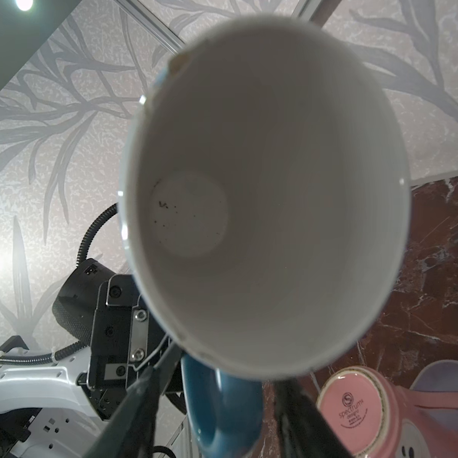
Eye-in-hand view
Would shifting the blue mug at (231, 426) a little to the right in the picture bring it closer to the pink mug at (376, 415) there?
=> yes
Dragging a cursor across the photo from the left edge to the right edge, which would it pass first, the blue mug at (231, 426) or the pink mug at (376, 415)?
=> the blue mug
